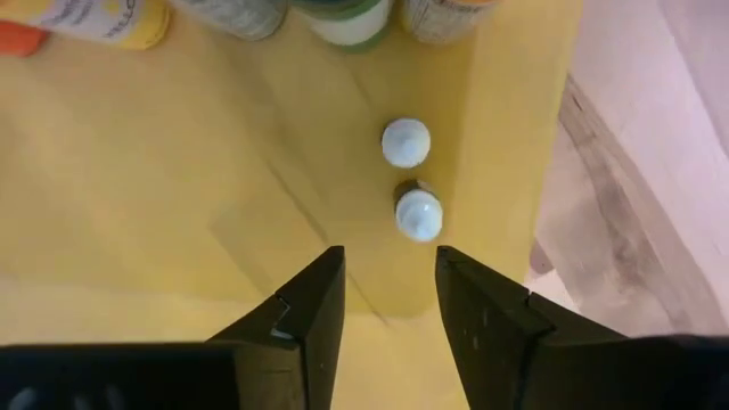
Rotate this picture by 180°. Which side is the white cap seen at (406, 137) on relative to the small bottle seen at (125, 23), left or right?

Left

Counting the small bottle seen at (125, 23) and the white cap seen at (406, 137), how many lie further right in the image than the white cap seen at (406, 137): one or none?

None

